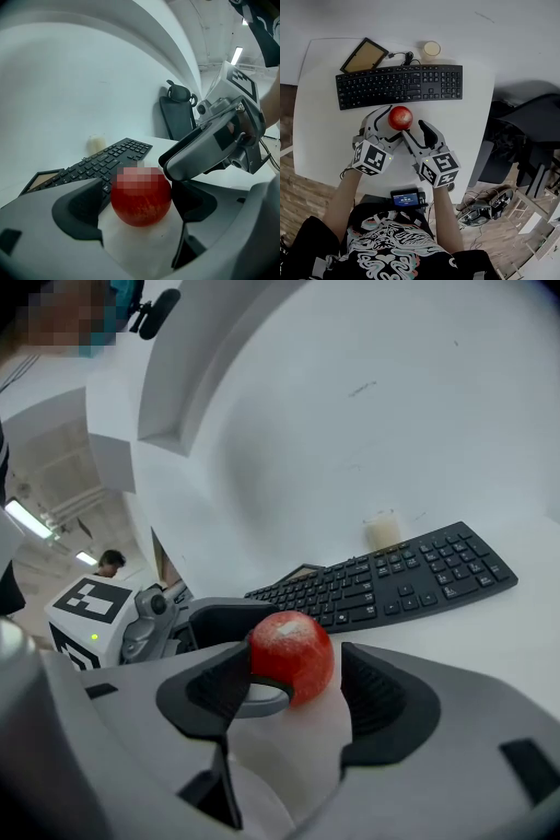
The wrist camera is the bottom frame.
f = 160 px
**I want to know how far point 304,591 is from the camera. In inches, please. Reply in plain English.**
From the viewpoint of this photo, point 304,591 is 10.4 inches away.

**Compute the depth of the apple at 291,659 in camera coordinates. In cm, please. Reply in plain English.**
The apple at 291,659 appears at a camera distance of 11.9 centimeters.

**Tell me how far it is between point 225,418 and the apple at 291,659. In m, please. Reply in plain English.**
The distance from point 225,418 to the apple at 291,659 is 0.557 meters.

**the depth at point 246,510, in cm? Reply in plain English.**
From the lens, point 246,510 is about 50.8 centimeters away.

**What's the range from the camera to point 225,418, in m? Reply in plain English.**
The z-distance from the camera to point 225,418 is 0.370 meters.

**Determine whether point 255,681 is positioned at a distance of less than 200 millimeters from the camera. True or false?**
True.

